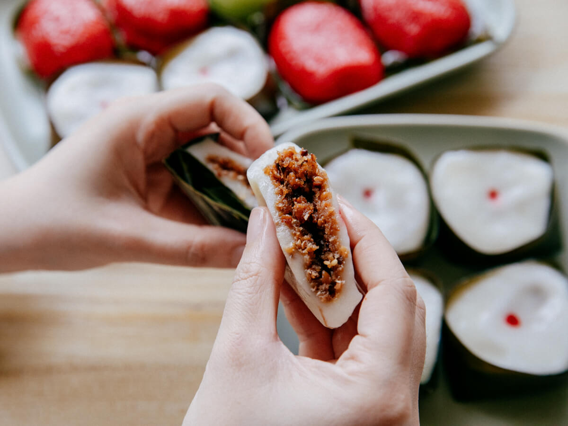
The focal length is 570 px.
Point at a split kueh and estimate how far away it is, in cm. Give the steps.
Position in the image: (308, 230)
Opposite edges: (276, 146), (342, 322)
Apparent span = sqrt((342 - 276)**2 + (322 - 146)**2) = 188 px
Actual span ~ 6.6 cm
Distance = focal length * actual span / apparent span = 570 * 6.6 / 188 = 20.0 cm
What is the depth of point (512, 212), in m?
0.282
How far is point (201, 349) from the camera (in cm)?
27.5
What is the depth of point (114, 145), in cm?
24.4
